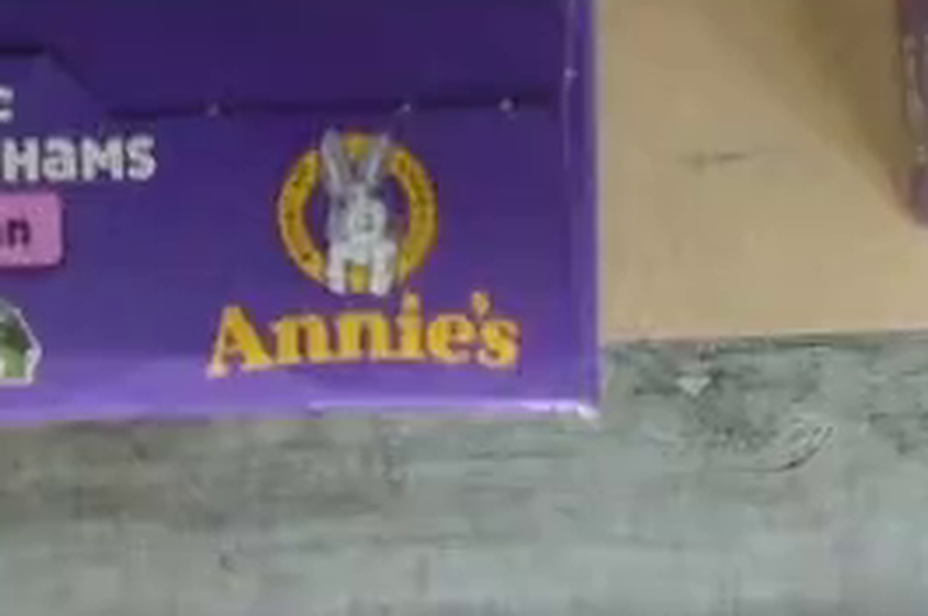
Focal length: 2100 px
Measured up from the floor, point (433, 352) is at 271mm.
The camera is 479mm above the floor.
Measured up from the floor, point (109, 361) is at 272mm.
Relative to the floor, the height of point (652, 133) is 71mm.
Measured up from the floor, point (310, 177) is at 274mm.
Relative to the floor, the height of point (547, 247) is 272mm.
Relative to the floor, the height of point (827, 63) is 72mm.
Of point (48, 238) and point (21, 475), point (48, 238) is higher.
